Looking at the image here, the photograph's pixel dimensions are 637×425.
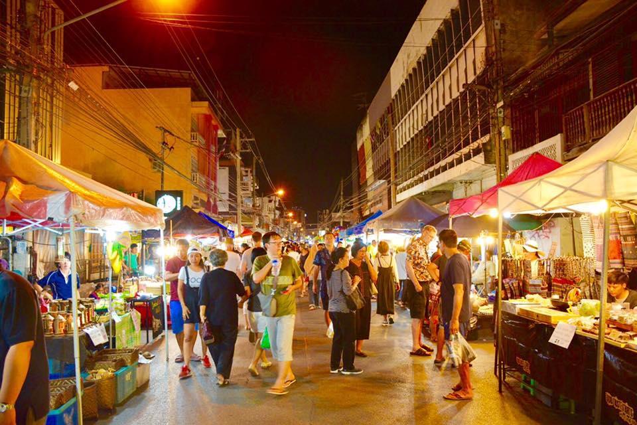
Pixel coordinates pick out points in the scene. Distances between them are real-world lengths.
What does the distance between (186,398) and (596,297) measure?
22.9 ft

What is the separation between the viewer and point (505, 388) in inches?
249

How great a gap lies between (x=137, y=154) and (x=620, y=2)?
27849mm

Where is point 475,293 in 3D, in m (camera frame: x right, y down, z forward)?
(3.87, 2.01, 11.13)

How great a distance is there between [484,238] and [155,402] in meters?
10.4

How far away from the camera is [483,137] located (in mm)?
18281

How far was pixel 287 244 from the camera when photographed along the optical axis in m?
26.3

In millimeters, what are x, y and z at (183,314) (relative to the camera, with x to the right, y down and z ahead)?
(-2120, 1599, 7078)

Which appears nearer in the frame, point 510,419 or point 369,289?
point 510,419

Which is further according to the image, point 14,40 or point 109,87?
point 109,87

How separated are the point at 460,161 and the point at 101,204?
723 inches

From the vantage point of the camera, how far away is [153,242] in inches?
774

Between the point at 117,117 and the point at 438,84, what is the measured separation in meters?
20.5

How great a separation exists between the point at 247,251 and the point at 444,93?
56.1 ft

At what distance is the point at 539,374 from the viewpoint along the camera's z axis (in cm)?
565

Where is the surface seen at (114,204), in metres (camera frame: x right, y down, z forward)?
(-2.63, -0.11, 5.82)

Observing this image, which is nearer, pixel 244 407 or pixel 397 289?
pixel 244 407

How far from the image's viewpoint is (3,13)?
12789 millimetres

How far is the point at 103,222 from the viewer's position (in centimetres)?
661

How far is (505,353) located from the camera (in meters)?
6.69

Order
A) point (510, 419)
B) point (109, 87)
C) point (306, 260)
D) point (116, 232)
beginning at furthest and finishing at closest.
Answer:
point (109, 87) → point (306, 260) → point (116, 232) → point (510, 419)

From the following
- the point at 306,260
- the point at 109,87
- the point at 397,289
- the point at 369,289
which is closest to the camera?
the point at 369,289

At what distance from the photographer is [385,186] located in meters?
40.8
